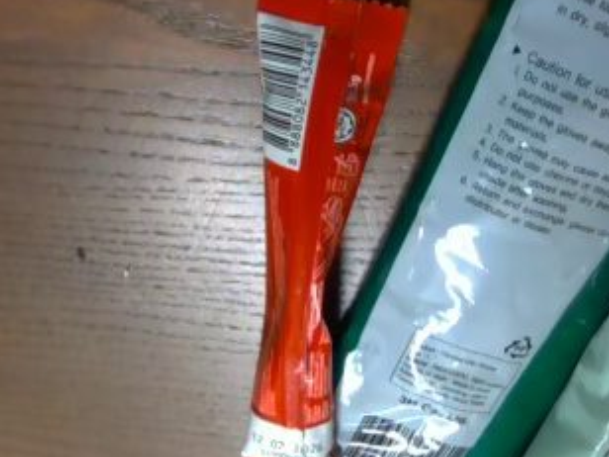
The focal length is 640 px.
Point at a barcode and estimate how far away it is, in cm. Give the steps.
Pixel: (291, 40)
Edges: (267, 156), (291, 20)
Size in pixels = √((291 - 267)² + (156 - 20)²) = 138 px
True size ≈ 3.2 cm
Depth = focal length × true size / size in pixels = 640 × 3.2 / 138 = 14.8 cm
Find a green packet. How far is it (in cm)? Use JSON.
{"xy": [586, 129], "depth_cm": 14.7}
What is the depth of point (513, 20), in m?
0.139
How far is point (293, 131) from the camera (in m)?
0.155
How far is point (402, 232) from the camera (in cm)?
17.3
